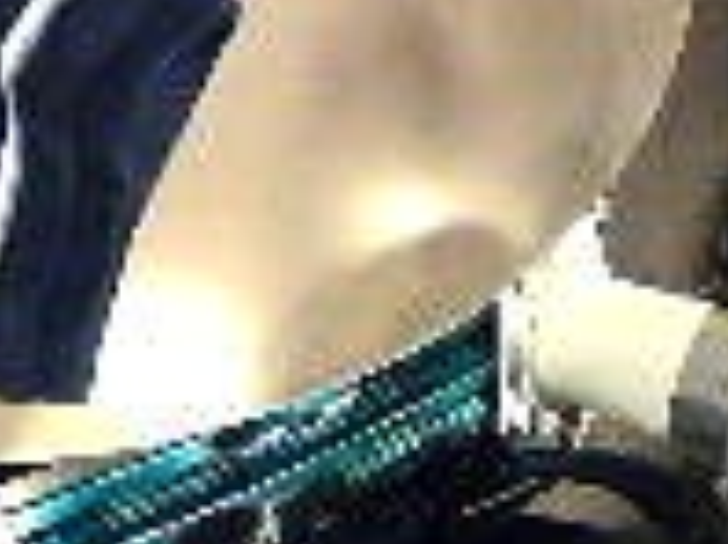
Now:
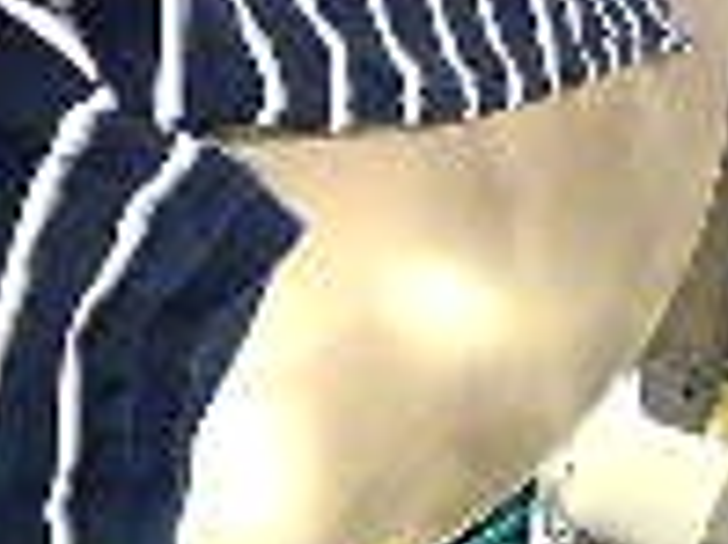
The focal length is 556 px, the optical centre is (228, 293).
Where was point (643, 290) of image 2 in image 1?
[605, 124]
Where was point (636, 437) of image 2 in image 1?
[601, 292]
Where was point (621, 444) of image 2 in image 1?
[586, 297]
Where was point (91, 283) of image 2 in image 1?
out of view
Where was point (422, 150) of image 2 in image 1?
out of view
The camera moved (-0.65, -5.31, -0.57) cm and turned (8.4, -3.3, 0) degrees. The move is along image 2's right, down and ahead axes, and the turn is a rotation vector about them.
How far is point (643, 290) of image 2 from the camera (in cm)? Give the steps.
In image 1: (605, 124)
Lens distortion: too large to triangulate
Estimated depth ~ 26.9 cm
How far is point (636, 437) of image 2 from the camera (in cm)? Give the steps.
In image 1: (601, 292)
Lens distortion: too large to triangulate
Estimated depth ~ 31.6 cm
